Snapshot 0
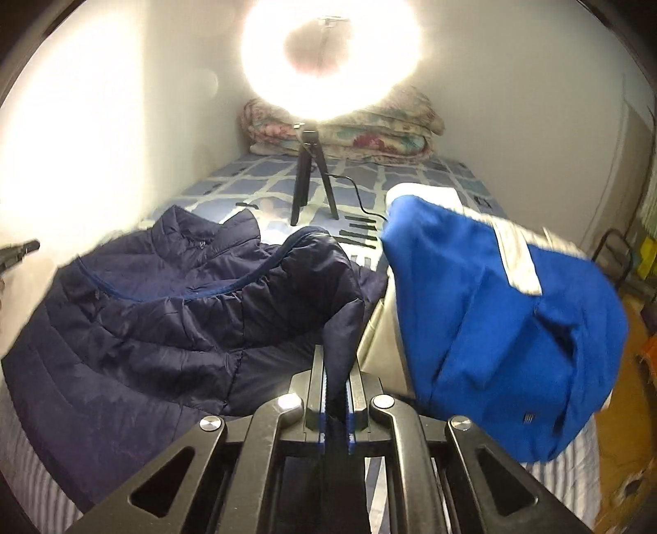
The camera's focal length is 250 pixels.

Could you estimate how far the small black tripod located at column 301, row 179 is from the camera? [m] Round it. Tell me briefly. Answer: Its depth is about 0.45 m.
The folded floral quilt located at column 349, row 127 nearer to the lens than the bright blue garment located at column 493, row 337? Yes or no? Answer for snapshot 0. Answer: no
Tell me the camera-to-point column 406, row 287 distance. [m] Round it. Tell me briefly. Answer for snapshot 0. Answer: 0.20 m or so.
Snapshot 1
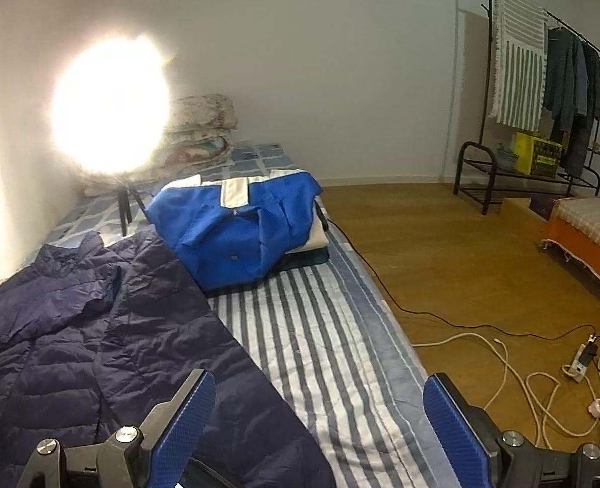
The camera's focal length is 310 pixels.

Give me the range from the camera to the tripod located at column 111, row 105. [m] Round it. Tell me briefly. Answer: 0.63 m from the camera.
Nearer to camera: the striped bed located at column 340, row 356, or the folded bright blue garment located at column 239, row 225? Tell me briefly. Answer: The striped bed, by the look of it.
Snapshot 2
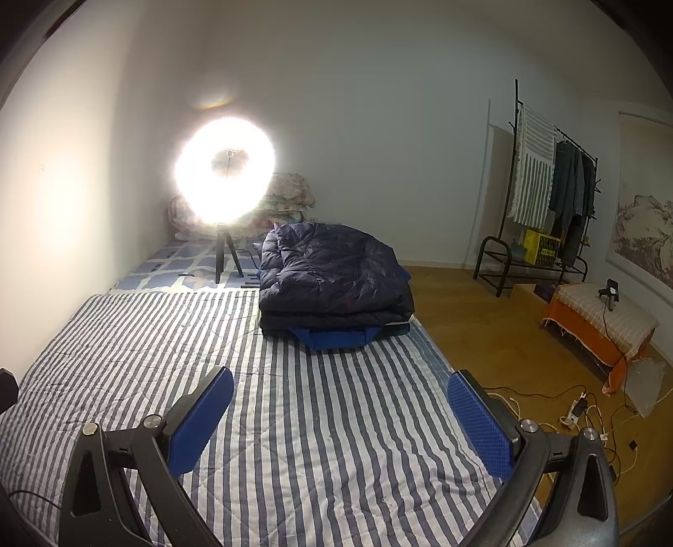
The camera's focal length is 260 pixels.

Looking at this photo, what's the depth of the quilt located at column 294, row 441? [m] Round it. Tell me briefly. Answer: Around 0.30 m.
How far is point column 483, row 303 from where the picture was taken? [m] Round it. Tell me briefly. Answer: 1.48 m from the camera.
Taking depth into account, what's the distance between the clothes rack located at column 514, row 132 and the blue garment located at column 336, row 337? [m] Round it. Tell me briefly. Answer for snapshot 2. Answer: Approximately 1.86 m.
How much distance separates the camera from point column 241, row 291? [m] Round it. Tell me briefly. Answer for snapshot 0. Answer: It's 0.20 m away.
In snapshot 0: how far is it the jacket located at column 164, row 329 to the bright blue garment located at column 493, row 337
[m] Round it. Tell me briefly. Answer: ~0.29 m
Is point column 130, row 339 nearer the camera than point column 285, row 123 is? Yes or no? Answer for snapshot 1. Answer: yes
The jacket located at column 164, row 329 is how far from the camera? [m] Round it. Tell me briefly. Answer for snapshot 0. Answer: Close to 0.20 m.
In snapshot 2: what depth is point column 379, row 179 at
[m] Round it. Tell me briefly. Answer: Around 1.63 m.
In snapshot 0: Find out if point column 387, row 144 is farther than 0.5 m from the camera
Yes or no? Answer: yes
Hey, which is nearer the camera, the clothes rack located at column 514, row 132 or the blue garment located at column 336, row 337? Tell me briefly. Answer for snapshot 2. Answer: The blue garment is in front.
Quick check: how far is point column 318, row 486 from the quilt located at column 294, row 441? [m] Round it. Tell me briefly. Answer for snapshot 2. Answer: approx 0.08 m
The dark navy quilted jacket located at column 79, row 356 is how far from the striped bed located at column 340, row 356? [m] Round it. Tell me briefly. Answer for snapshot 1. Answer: approx 0.38 m
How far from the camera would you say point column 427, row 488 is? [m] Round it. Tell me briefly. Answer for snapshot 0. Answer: I'd say 0.04 m.
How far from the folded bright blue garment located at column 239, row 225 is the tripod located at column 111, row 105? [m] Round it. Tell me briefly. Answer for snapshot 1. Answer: It's about 0.52 m.
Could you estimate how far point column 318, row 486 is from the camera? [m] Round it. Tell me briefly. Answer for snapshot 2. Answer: 0.24 m, roughly.
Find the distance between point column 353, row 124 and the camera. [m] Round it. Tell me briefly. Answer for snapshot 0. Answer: Maybe 0.76 m.
